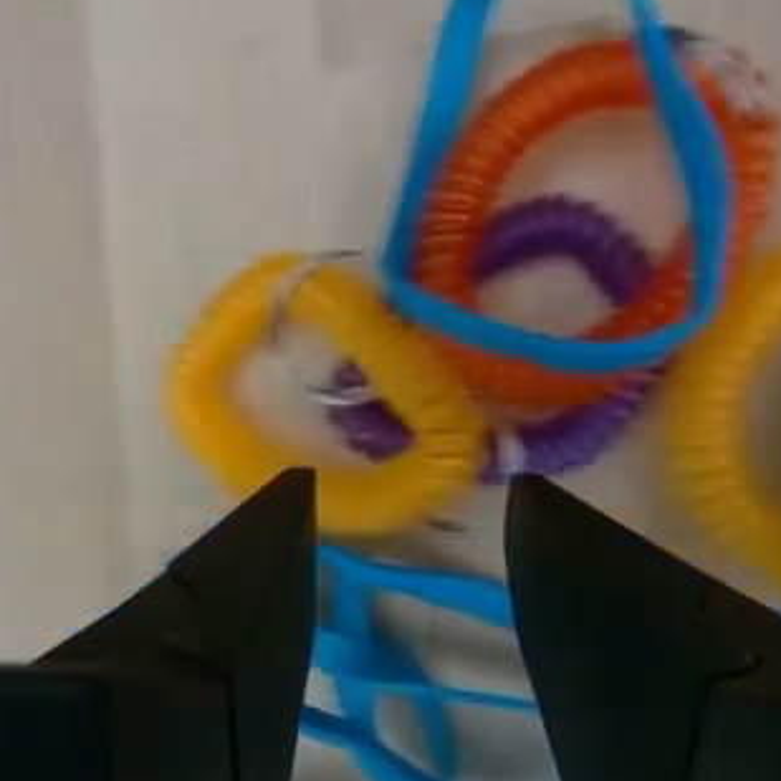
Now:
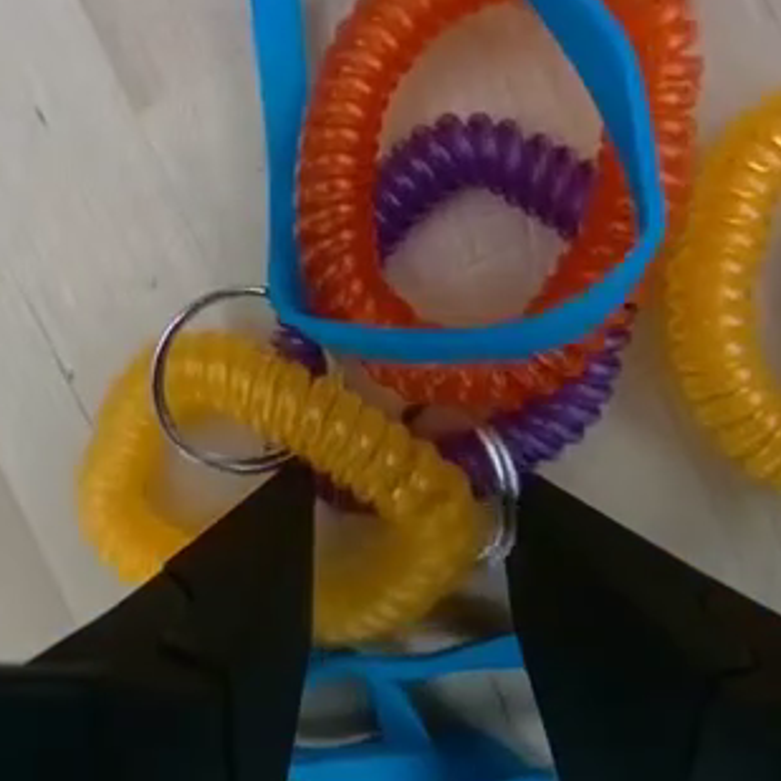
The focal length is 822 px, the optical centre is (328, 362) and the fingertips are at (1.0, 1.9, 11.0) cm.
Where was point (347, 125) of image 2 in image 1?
[487, 156]
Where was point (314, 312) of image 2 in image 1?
[415, 281]
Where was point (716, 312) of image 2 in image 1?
[717, 384]
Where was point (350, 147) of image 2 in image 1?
[483, 173]
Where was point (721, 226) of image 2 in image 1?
[745, 323]
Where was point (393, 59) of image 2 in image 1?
[541, 120]
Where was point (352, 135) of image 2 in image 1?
[488, 165]
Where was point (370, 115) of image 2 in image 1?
[508, 154]
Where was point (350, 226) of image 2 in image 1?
[463, 232]
